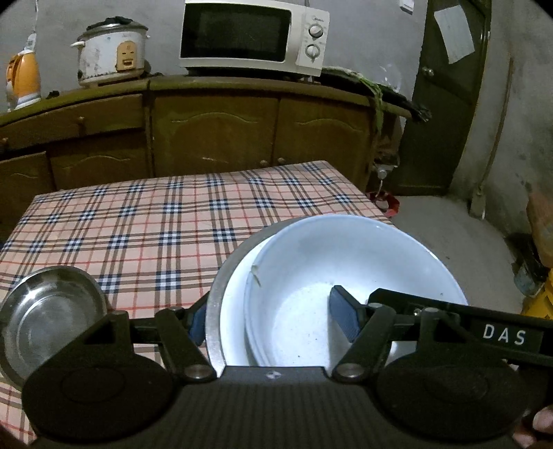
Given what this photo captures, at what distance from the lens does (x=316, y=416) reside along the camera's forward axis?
0.147 ft

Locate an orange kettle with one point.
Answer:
(22, 79)

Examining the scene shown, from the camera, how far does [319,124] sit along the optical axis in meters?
0.77

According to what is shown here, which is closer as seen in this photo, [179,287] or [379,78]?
[179,287]

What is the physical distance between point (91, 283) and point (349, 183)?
664 mm

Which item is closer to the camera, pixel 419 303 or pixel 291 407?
pixel 291 407

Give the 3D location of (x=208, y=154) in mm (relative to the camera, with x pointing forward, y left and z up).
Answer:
(744, 204, 248)

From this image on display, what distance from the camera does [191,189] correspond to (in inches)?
22.83

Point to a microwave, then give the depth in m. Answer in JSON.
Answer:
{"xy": [252, 35], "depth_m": 0.609}

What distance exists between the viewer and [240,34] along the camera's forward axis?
0.60 meters

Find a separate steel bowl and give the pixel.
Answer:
[48, 317]

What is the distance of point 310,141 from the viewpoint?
80.1 cm

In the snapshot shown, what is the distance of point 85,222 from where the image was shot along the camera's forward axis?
0.43 m

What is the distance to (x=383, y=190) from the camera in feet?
3.93

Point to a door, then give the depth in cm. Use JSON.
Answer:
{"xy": [446, 96], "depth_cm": 134.8}

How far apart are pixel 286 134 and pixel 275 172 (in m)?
0.16

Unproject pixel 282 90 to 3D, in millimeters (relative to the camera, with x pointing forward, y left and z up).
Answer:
(675, -21, 428)

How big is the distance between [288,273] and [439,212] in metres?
2.06

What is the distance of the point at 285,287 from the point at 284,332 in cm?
2.6

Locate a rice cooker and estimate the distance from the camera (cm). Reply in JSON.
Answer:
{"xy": [110, 51], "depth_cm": 55.5}

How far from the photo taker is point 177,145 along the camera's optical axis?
69.9 cm

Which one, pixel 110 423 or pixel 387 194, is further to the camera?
pixel 387 194

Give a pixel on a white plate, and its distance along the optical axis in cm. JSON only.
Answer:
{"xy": [235, 294], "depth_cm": 11.2}
